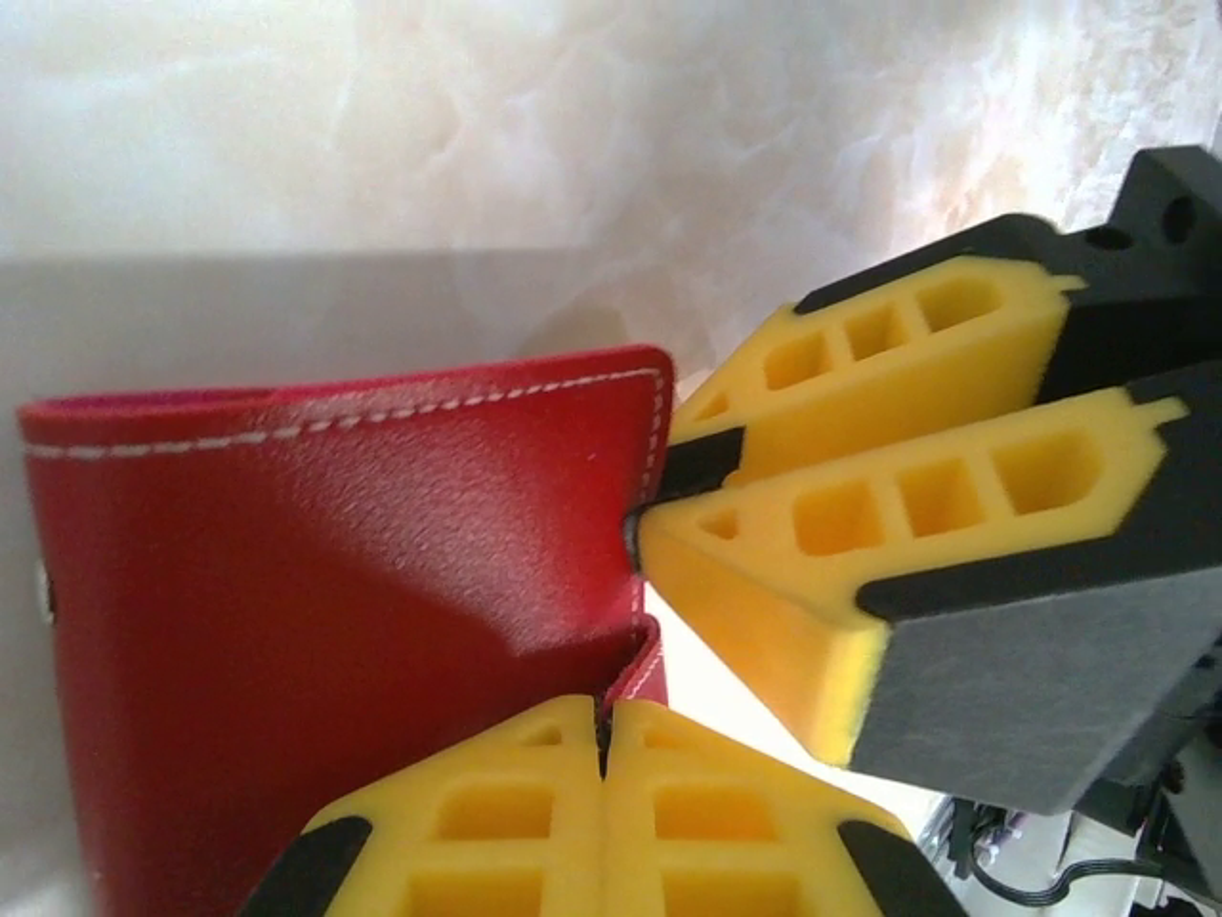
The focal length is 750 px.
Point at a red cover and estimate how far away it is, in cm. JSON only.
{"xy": [316, 583], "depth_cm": 7.4}
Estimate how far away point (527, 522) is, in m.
0.092
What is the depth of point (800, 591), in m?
0.084
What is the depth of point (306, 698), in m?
0.076
